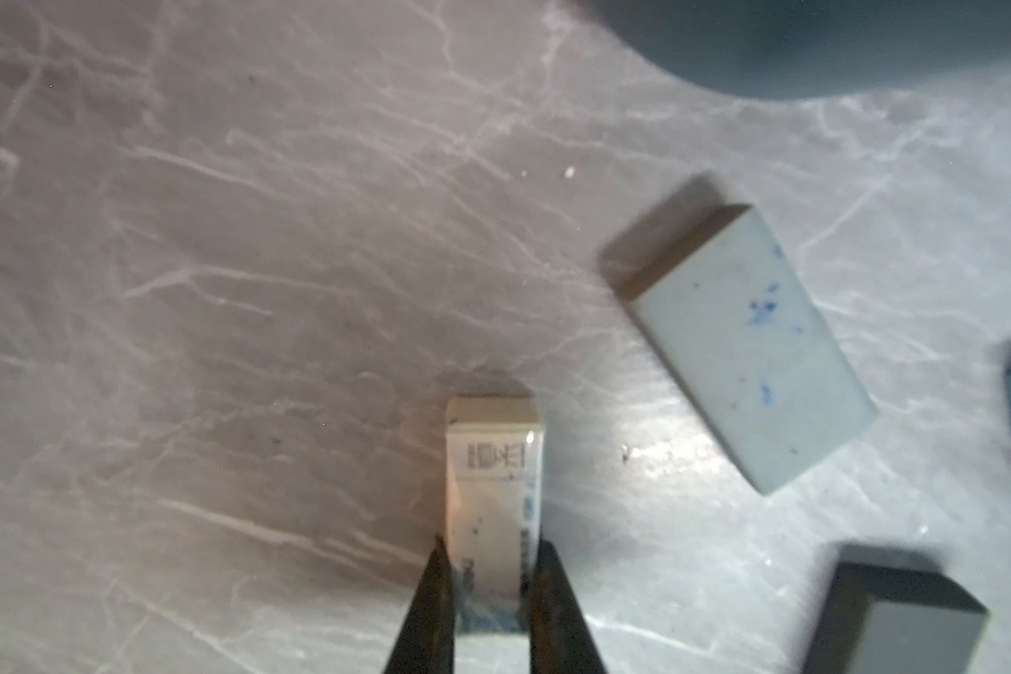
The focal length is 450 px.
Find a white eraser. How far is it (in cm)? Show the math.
Position in the image: (493, 425)
Edges: (446, 514), (539, 515)
Size in the image = sqrt((539 - 446)**2 + (515 - 514)**2) = 93 px
Physical size ~ 1.7 cm
Distance from the camera = focal length * physical size / size in the image = 450 * 1.7 / 93 = 8.2 cm
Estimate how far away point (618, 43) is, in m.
0.07
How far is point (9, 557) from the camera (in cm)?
9.7
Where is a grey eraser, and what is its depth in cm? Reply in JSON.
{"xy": [899, 628], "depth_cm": 8.9}
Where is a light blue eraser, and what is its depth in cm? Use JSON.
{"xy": [720, 306], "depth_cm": 7.5}
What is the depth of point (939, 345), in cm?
8.6
